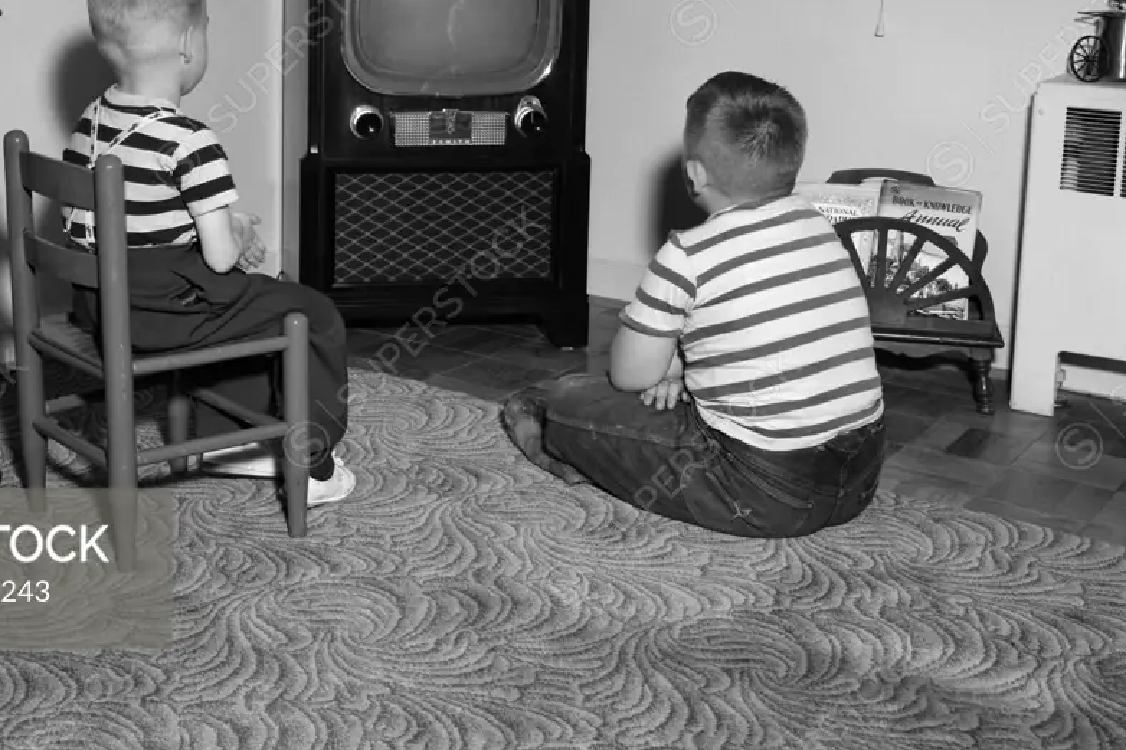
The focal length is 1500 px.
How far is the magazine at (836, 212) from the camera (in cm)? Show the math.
Edges: (865, 183), (865, 271)
Physical span ≈ 16.2 cm
Span in pixels = 271 − 183 = 88 px
Distance = focal length × physical span / span in pixels = 1500 × 16.2 / 88 = 276.1 cm
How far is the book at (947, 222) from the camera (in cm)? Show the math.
Edges: (934, 185), (933, 314)
Physical span ≈ 23.5 cm
Span in pixels = √((934 − 933)² + (314 − 185)²) = 129 px
Distance = focal length × physical span / span in pixels = 1500 × 23.5 / 129 = 273.3 cm
